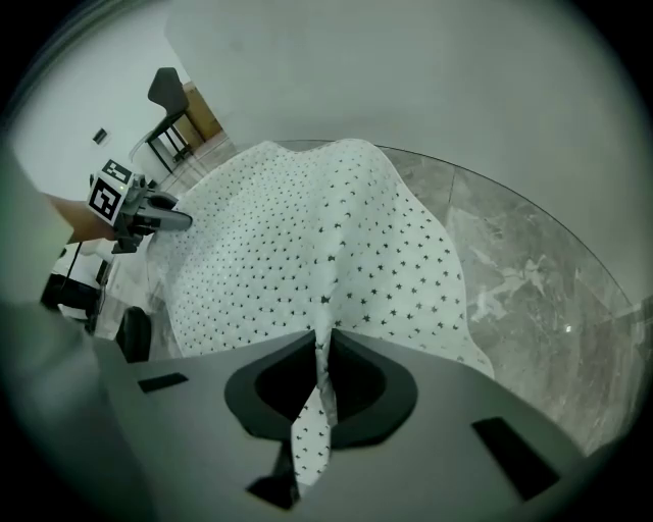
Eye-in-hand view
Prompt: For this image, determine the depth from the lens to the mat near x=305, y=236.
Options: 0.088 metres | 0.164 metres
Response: 0.164 metres

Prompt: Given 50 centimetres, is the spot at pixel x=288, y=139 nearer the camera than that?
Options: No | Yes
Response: Yes

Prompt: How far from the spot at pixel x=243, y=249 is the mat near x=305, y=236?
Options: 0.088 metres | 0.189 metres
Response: 0.088 metres

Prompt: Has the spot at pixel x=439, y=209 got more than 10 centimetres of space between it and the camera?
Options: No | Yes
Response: Yes

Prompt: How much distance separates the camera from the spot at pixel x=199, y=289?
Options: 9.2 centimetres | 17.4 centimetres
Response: 17.4 centimetres

